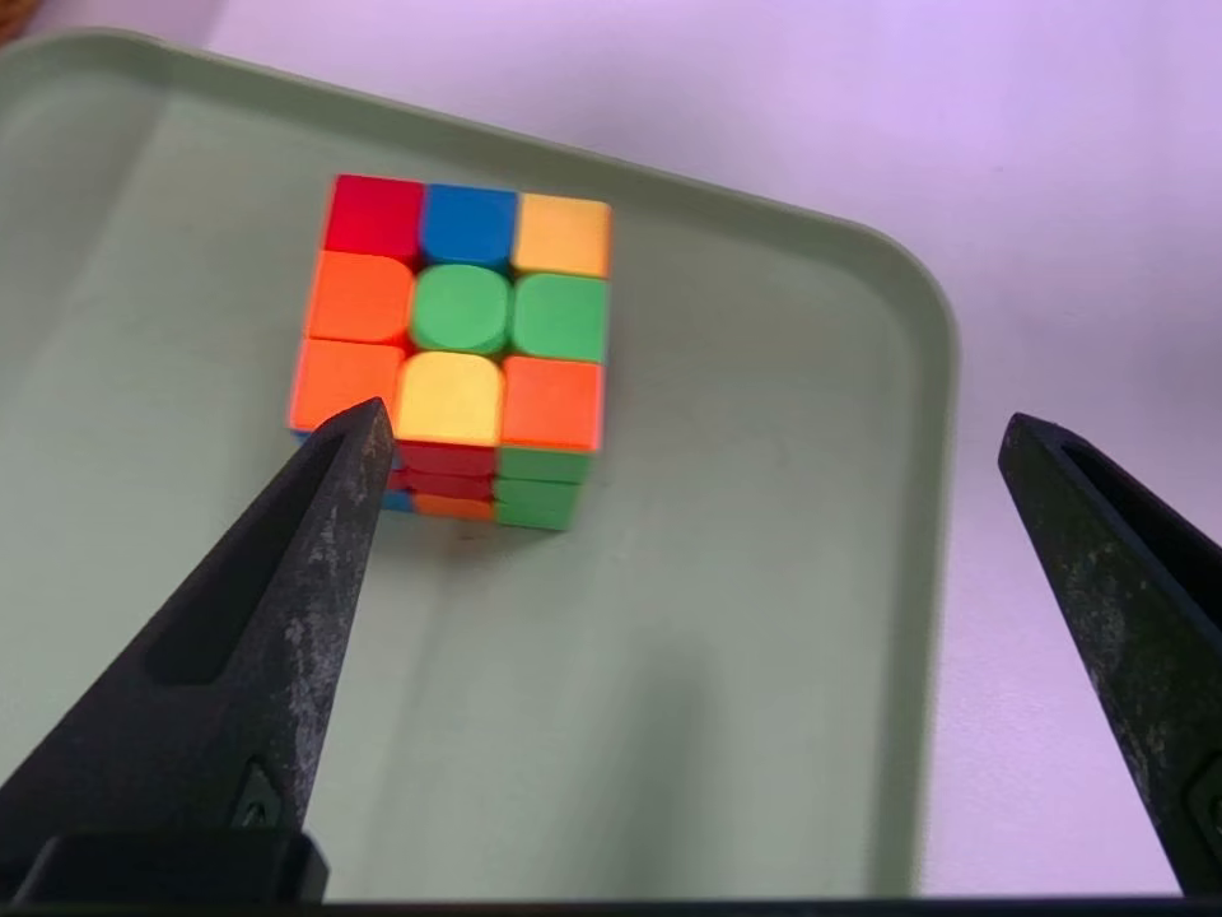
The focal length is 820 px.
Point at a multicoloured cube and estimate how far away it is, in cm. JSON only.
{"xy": [458, 297], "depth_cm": 15.7}
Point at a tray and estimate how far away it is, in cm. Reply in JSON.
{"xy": [633, 698], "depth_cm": 19.3}
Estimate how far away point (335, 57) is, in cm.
24.1
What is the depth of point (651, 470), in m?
0.21
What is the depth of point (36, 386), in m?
0.20
